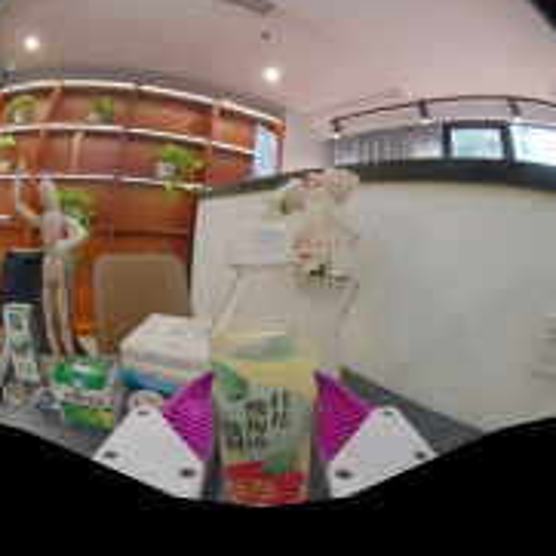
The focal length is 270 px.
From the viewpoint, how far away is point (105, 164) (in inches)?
70.04

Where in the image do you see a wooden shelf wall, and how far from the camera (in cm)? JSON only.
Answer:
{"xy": [87, 152], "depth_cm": 164.7}

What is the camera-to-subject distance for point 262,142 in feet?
2.794

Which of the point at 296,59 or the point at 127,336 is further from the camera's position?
the point at 296,59

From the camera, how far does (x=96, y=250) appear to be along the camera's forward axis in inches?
74.68

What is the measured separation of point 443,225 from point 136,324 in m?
0.981

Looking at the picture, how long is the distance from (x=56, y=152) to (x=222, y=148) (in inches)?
62.86

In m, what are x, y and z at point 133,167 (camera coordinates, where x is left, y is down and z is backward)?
(1.241, -0.946, -1.932)

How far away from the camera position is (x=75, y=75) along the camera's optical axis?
4.062 ft

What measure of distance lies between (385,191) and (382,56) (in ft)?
5.773

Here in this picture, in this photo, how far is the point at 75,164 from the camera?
1594mm

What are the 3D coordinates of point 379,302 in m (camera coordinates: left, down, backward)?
(-0.192, 0.048, -0.483)

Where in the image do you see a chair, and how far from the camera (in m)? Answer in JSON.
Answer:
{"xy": [133, 296], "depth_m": 0.891}

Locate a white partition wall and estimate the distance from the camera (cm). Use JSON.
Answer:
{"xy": [471, 305], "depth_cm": 33.5}

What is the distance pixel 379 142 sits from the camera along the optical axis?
2.402 meters

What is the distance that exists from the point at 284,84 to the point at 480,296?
2.538 m

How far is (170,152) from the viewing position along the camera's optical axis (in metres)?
1.873

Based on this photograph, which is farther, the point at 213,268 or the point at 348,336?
the point at 213,268

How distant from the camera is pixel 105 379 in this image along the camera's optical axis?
262 millimetres
